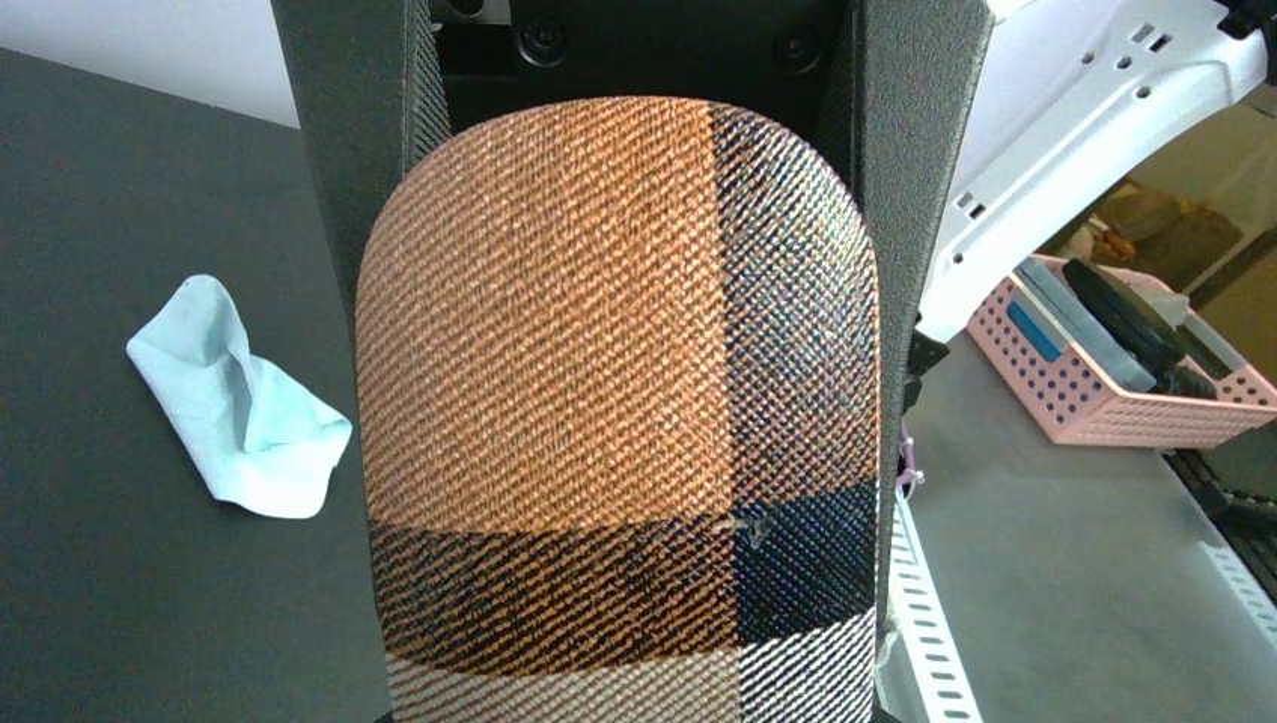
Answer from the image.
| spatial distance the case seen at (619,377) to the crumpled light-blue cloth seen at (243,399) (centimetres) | 36.5 |
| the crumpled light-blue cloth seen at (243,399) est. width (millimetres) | 68 |
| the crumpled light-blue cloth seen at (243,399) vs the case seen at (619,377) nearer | case |
